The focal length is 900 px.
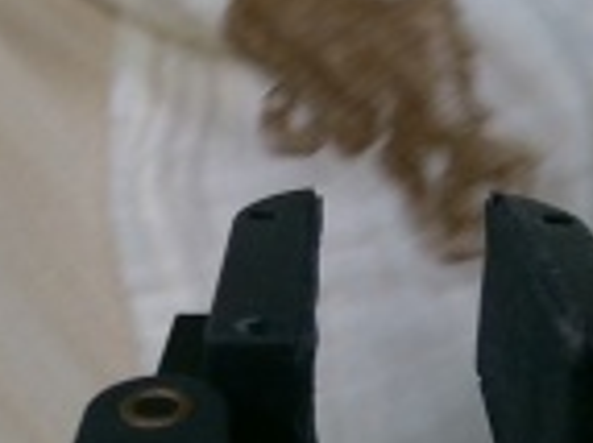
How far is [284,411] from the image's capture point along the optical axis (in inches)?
2.91

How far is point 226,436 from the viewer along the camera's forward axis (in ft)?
0.22

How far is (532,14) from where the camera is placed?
0.19 m

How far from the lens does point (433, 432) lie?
146 mm

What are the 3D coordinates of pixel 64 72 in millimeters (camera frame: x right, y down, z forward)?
(-49, -32, 192)

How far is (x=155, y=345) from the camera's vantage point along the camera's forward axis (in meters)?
0.16

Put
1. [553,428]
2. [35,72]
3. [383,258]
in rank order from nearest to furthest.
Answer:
[553,428]
[383,258]
[35,72]

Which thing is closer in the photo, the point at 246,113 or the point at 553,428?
the point at 553,428

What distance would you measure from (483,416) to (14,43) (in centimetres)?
12.7

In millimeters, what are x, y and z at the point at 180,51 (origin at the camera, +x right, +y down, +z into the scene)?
(-25, -36, 192)

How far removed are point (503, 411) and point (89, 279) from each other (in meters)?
0.10

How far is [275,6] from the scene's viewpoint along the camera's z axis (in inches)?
7.15

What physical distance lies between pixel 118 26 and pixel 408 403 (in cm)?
10.5

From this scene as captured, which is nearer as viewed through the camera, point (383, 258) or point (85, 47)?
point (383, 258)

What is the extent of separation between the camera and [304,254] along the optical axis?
89 millimetres

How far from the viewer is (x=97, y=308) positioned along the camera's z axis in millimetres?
163

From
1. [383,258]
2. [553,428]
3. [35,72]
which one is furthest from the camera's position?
[35,72]

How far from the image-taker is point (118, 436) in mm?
67

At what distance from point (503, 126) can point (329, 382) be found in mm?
61

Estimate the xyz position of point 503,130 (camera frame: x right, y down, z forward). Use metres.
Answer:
(0.040, -0.018, 0.173)

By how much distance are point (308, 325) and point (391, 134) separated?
0.328ft

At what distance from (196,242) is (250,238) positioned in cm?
7.7

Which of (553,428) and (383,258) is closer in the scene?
(553,428)
